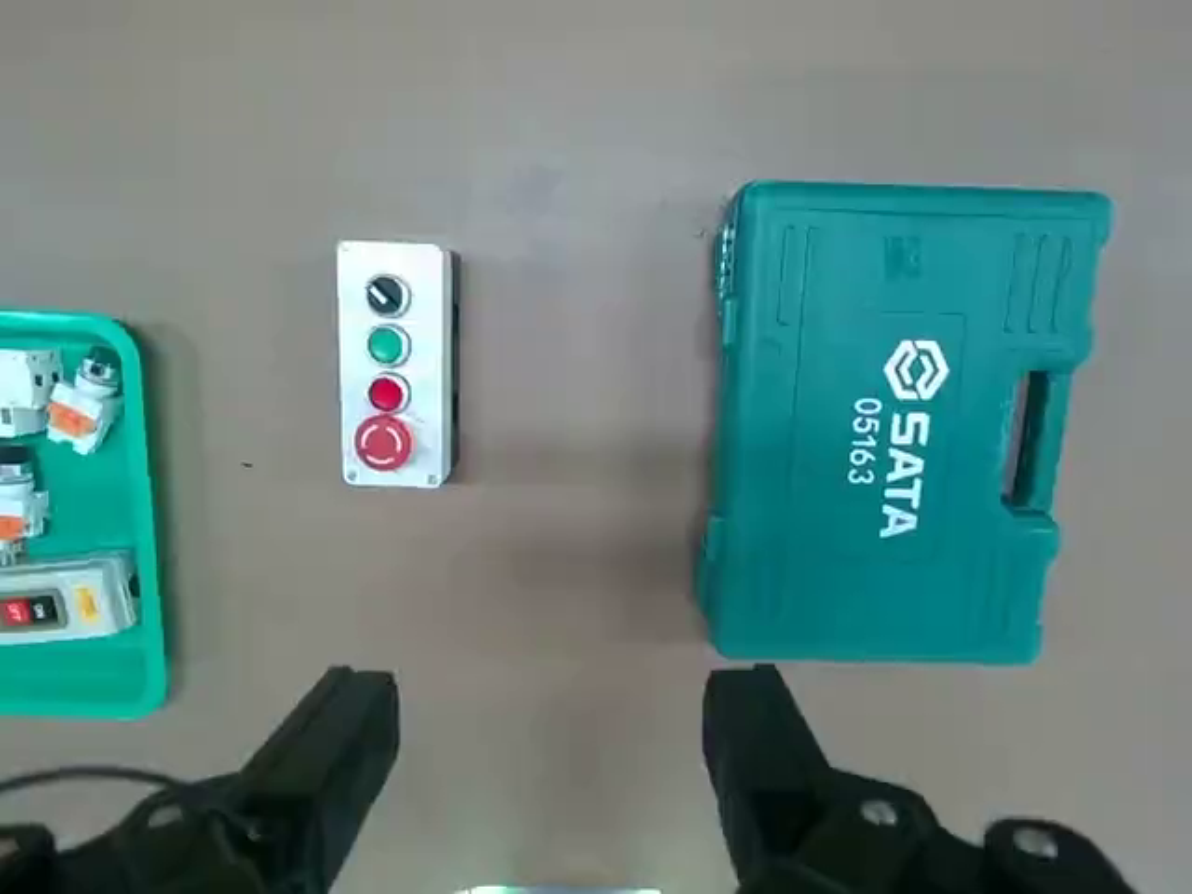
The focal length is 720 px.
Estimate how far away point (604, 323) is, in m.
0.557
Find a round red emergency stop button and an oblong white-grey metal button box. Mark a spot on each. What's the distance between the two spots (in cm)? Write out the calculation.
Round red emergency stop button: at (386, 442), depth ~ 49.1 cm
Oblong white-grey metal button box: at (356, 356), depth ~ 49.5 cm
Difference across the image ~ 6.3 cm
Depth difference = 49.5 - 49.1 = 0.4 cm
Distance = sqrt(difference across the image**2 + depth difference**2) = sqrt(6.3**2 + 0.4**2) = 6.3 cm
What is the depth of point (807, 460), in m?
0.511
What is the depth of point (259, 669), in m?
0.620
